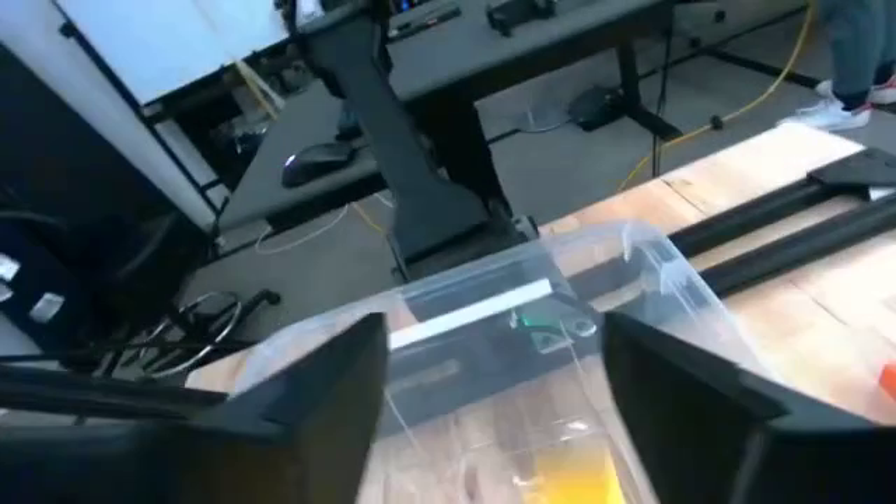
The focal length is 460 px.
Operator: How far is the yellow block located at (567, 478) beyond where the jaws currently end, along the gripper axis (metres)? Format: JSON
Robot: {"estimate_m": 0.137}
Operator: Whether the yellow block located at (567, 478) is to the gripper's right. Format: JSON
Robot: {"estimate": true}
